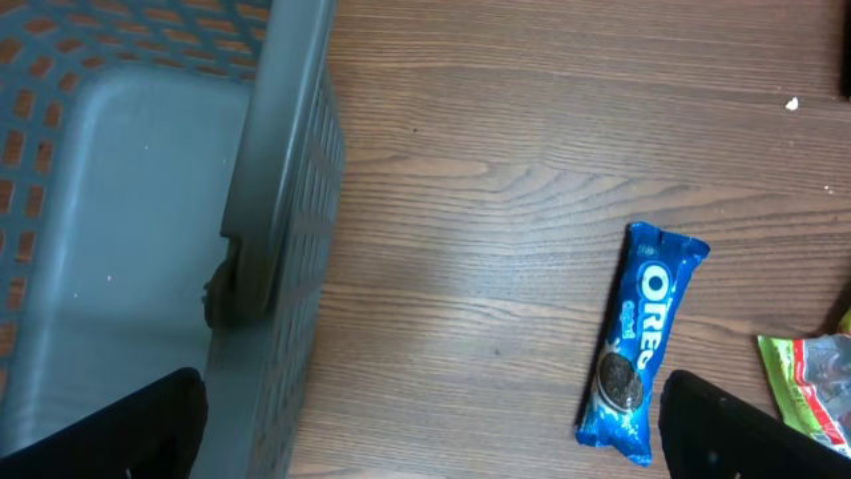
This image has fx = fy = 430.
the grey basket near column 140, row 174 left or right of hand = Left
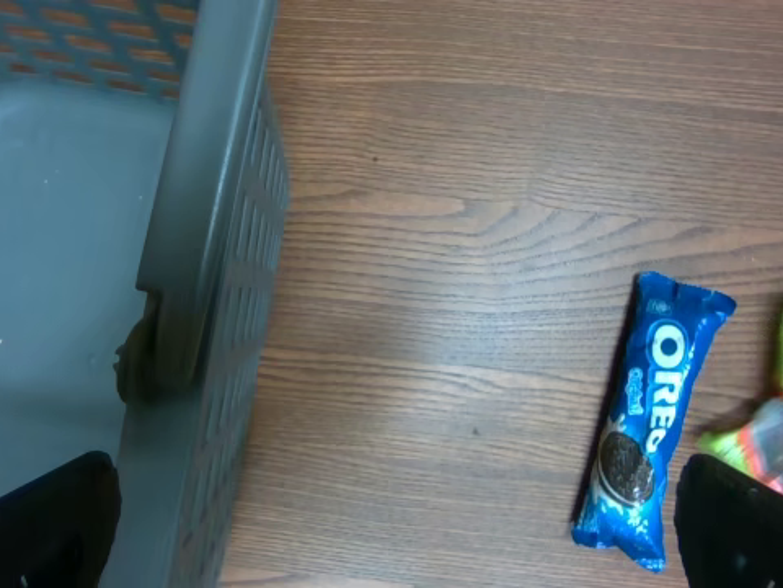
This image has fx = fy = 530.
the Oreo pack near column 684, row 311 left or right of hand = Right
